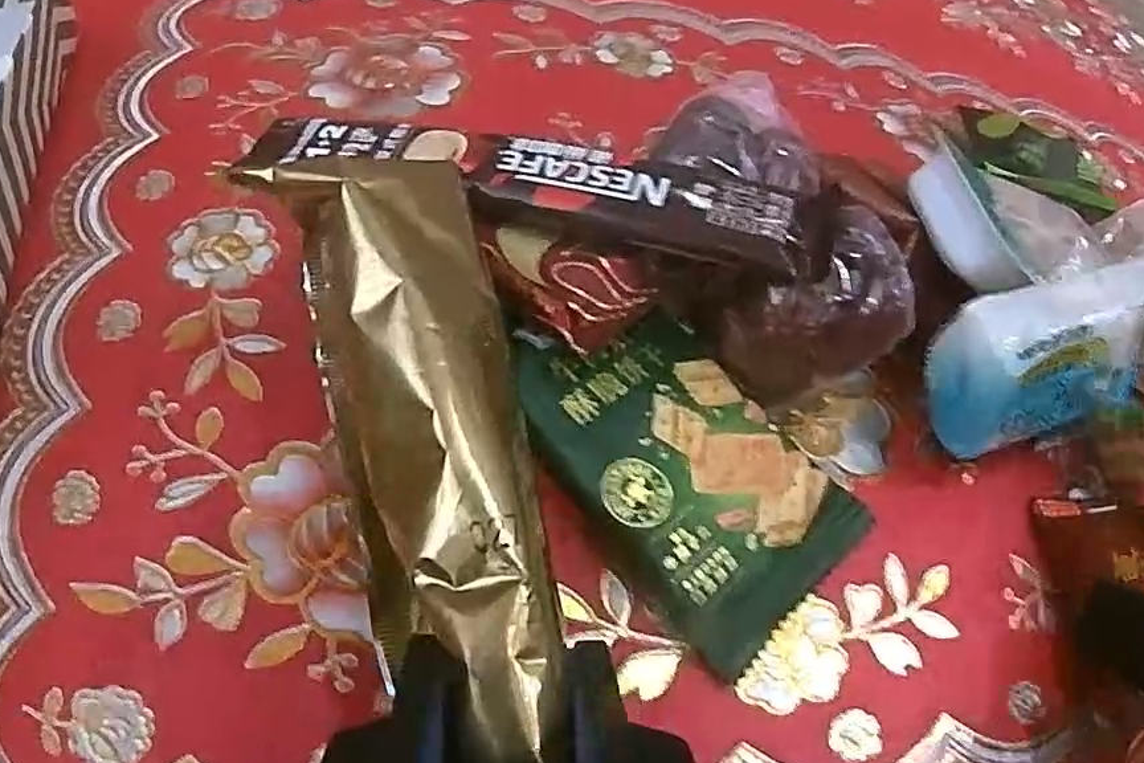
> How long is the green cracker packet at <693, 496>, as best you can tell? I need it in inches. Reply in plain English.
Maybe 3.0 inches.
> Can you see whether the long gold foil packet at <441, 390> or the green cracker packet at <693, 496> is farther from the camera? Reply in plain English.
The green cracker packet is more distant.
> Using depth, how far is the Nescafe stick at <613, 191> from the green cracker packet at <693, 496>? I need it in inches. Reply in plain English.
About 2.6 inches.
